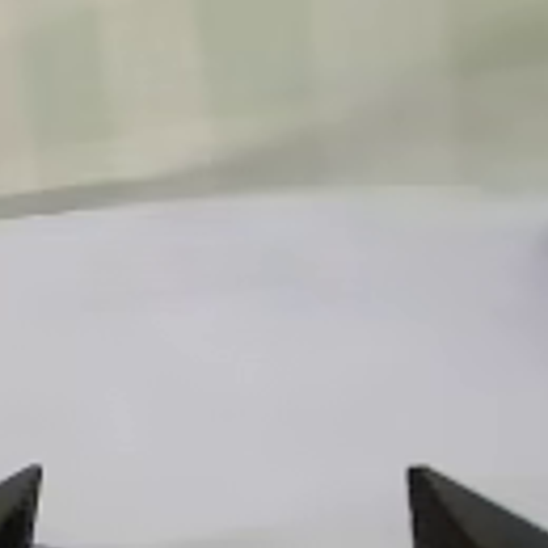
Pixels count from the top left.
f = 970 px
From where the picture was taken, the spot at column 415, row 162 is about 26.5cm away.
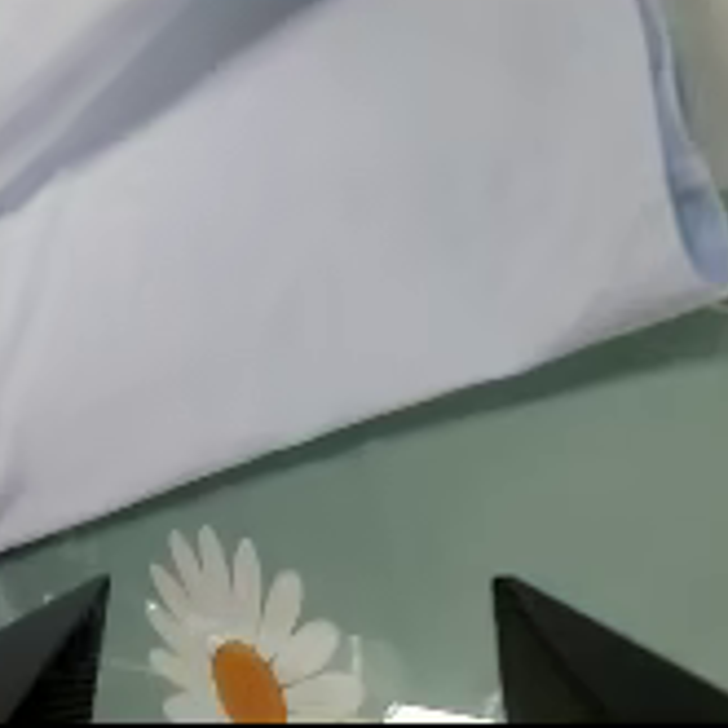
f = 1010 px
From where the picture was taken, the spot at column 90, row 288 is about 36.7cm away.
